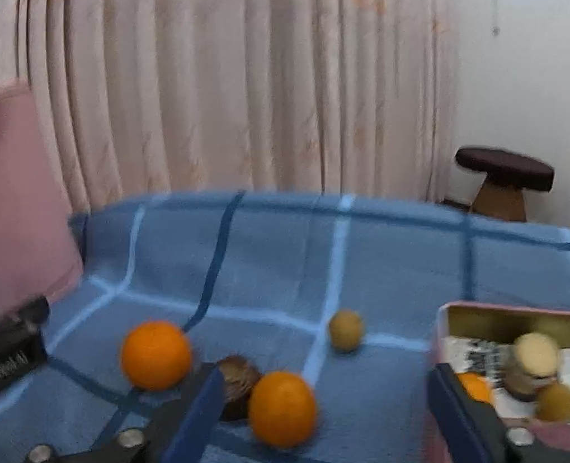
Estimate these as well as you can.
the brown fruit at (236, 388) → the dark stool at (503, 176) length: 1928 millimetres.
depth order the brown fruit at (236, 388) vs the dark stool at (503, 176) - farther: The dark stool.
the spot at pixel (552, 453) depth from viewpoint: 49 millimetres.
the pink tin box at (557, 315) / the small yellow-green fruit at (346, 330) distance: 142 millimetres.
the small yellow-green fruit at (346, 330) distance from viewpoint: 211 millimetres.
nearer of the pink tin box at (557, 315) and the curtain at (221, 64): The pink tin box.
sensor-to-spot at pixel (81, 417) distance: 168 millimetres.
true distance the spot at pixel (552, 453) to the curtain at (221, 64): 1216 millimetres.
